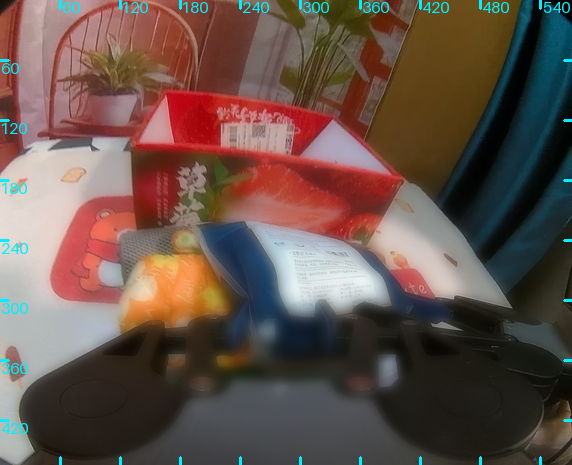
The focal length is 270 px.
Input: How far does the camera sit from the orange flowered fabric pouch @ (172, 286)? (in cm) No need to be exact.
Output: About 16 cm.
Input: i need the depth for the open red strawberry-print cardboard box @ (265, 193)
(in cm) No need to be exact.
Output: About 26 cm.
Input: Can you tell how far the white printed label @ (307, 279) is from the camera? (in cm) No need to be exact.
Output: About 15 cm.
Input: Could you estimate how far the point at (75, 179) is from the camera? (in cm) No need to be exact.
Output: About 32 cm.
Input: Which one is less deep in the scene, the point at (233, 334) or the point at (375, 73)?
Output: The point at (233, 334).
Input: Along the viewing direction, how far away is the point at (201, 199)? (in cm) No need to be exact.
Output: About 24 cm.
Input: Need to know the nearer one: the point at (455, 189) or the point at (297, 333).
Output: The point at (297, 333).
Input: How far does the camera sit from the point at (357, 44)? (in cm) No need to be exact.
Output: About 51 cm.
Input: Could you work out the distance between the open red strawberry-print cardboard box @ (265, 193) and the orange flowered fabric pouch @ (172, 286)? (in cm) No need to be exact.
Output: About 13 cm.
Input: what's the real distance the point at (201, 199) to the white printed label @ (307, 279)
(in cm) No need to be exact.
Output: About 15 cm.
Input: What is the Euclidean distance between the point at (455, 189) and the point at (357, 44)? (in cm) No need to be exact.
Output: About 48 cm.
